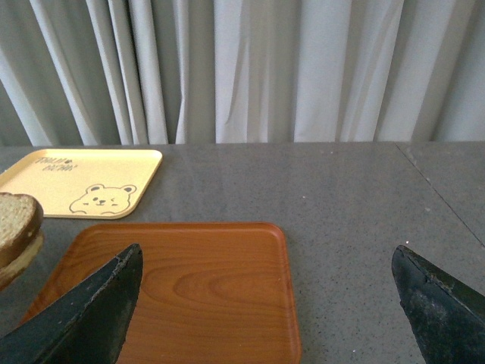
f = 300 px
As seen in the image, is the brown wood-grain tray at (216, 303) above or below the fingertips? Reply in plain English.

In the image, the brown wood-grain tray at (216, 303) is below the fingertips.

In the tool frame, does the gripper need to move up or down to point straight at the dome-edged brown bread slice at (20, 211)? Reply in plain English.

In the gripper's own frame, pointing straight at the dome-edged brown bread slice at (20, 211) requires the gripper to move down.

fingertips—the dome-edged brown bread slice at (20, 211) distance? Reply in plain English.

The gap from the gripper tips to the dome-edged brown bread slice at (20, 211) is around 35.5 cm.

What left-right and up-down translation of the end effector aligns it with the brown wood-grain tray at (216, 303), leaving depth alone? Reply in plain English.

For the TCP to aim directly at the brown wood-grain tray at (216, 303), the required in-plane correction is 3.9 cm left and 22.6 cm down.

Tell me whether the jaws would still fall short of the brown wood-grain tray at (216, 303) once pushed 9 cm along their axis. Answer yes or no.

Yes

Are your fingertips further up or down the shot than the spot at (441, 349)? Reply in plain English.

In the shot, the fingertips appear further up.

